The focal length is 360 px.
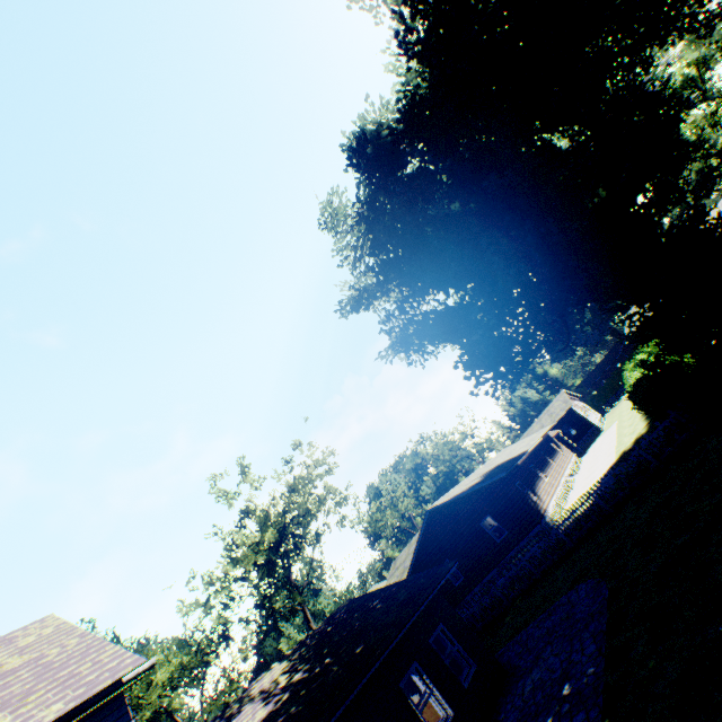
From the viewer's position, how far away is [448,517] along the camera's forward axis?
26.4 metres

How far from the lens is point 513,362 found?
26.2 meters

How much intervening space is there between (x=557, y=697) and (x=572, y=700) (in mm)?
746

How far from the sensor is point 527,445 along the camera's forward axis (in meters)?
32.7

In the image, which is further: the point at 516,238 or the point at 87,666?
the point at 516,238

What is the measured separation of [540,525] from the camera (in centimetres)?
2281

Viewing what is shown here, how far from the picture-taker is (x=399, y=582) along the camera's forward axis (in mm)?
15492

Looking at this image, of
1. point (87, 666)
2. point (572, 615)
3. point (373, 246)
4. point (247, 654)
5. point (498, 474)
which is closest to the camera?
point (87, 666)

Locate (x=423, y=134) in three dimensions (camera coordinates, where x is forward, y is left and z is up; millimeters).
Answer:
(20172, -3499, 12639)

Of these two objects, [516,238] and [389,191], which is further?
[389,191]

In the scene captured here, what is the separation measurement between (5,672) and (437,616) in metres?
12.4

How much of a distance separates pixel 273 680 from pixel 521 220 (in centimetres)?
2698

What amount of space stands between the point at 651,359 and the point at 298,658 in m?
37.9

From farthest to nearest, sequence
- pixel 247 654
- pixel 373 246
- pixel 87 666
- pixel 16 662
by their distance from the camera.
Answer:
pixel 247 654 → pixel 373 246 → pixel 16 662 → pixel 87 666

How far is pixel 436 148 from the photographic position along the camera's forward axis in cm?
2152

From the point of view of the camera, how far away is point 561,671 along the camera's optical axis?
975cm

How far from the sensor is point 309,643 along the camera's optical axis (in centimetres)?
1405

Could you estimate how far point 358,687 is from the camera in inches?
349

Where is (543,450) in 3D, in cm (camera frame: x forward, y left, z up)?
(3500, -1766, -870)

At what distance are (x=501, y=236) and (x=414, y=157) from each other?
306 inches

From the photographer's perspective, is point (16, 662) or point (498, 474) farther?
point (498, 474)

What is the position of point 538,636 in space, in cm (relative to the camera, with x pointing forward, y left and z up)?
(1285, -633, -982)

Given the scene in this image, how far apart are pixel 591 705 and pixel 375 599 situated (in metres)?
8.93
